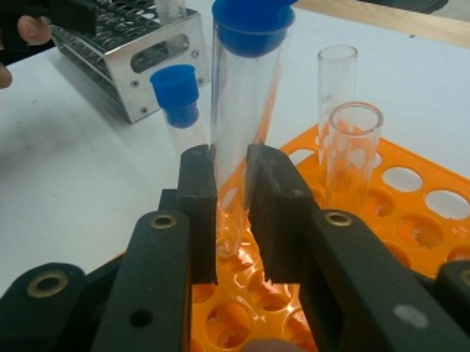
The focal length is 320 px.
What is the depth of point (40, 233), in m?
0.243
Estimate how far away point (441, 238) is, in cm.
13.6
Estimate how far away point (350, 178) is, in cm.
11.0
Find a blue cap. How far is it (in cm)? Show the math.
Pixel: (172, 79)
Edge pixels: (169, 66), (189, 125)
Apparent size = √((189 - 169)² + (125 - 66)²) = 62 px
Real size ≈ 2.2 cm
Depth = focal length · real size / apparent size = 320 · 2.2 / 62 = 11.4 cm
